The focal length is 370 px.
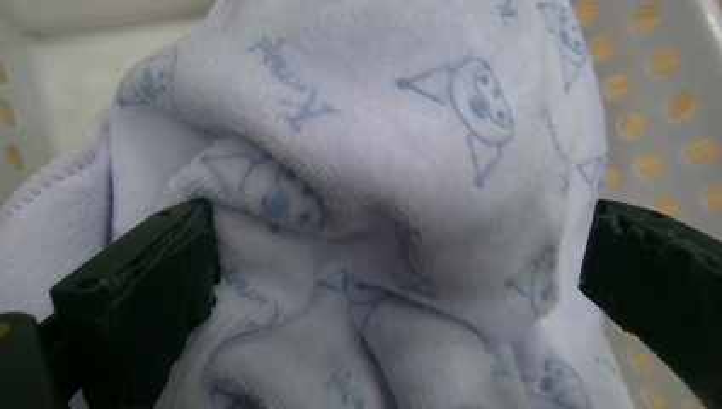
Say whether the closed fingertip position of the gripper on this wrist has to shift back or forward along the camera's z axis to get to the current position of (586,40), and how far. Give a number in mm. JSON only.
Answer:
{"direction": "forward", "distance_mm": 20}

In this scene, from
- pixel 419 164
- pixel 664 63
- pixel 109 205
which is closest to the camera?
pixel 419 164

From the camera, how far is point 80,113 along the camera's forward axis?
138 millimetres

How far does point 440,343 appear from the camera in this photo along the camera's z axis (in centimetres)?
7.7

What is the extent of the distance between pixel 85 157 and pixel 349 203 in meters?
0.070

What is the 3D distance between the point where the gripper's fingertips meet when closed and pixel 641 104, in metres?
0.094

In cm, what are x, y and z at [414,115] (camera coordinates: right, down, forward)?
(1.0, -1.7, 6.8)

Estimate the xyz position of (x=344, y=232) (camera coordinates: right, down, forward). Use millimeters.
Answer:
(-3, 6, 77)

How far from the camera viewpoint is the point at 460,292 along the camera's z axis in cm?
7.7

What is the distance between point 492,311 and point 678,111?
9.3 cm

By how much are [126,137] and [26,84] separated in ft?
0.266

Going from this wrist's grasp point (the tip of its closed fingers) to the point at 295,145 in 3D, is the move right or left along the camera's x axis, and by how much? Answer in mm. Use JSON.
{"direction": "left", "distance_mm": 21}

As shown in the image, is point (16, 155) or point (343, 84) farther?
point (16, 155)

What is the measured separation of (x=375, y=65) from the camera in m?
0.070

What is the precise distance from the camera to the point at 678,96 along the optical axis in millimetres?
113

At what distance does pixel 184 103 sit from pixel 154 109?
0.013 meters

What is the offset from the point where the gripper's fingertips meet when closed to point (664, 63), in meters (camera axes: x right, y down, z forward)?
(0.084, -0.051, 0.000)

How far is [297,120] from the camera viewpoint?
2.64 inches

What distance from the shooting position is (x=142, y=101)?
83 mm

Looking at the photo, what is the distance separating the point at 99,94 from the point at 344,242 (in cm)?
12.5

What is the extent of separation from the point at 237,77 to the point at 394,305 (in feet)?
0.186

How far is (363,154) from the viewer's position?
0.215ft

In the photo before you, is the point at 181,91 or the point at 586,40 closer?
the point at 181,91

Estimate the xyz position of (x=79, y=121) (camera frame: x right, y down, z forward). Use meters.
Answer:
(-0.106, -0.031, 0.138)

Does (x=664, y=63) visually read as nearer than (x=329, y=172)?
No

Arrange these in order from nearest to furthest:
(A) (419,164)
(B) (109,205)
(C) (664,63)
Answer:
(A) (419,164)
(B) (109,205)
(C) (664,63)

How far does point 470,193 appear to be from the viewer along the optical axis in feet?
0.223
